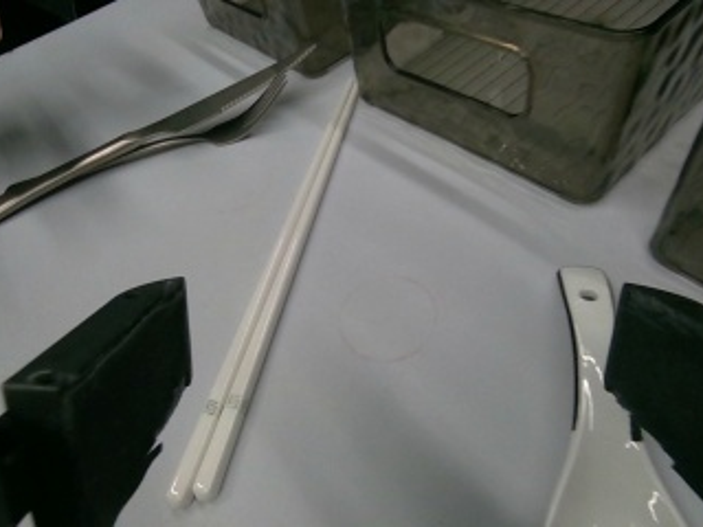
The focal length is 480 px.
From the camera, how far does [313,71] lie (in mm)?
305

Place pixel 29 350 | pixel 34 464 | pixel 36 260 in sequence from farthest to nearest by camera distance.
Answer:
pixel 36 260 > pixel 29 350 > pixel 34 464

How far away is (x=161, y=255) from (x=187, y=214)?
2.8 cm

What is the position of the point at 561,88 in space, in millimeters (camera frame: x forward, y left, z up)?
(172, -76, 63)

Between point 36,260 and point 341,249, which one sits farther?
point 36,260

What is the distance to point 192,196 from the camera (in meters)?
0.261

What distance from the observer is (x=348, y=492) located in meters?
0.153

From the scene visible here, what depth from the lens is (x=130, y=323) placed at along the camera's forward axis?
70 millimetres

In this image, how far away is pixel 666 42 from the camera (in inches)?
6.18

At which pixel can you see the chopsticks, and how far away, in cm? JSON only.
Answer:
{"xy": [280, 273], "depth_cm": 21.1}

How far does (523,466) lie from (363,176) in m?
0.151

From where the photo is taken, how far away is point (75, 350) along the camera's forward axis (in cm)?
6.3

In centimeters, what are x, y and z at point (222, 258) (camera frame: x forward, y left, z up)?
(22.8, 6.1, 0.3)

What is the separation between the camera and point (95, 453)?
60 mm

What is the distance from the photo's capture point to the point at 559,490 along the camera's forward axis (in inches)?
5.56

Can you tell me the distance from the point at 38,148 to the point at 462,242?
29.7cm

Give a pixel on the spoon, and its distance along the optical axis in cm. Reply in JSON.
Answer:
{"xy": [589, 438], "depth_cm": 14.8}

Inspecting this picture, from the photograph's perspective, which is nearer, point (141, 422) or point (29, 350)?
point (141, 422)

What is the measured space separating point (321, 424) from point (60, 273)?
0.552 ft
